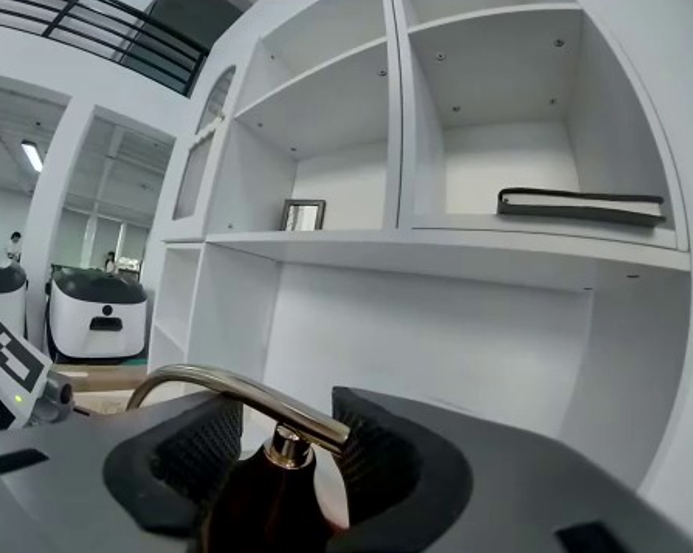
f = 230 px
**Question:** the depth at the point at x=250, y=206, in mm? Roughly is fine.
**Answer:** Approximately 534 mm.

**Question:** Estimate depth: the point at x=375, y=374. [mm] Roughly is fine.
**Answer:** Approximately 479 mm.

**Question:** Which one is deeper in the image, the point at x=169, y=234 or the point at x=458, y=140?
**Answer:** The point at x=169, y=234.

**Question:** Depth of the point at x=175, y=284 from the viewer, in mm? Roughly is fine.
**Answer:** Approximately 599 mm.

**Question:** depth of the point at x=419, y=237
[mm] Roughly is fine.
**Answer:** Approximately 230 mm.

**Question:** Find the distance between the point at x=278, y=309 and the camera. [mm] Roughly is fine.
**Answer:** Approximately 637 mm.

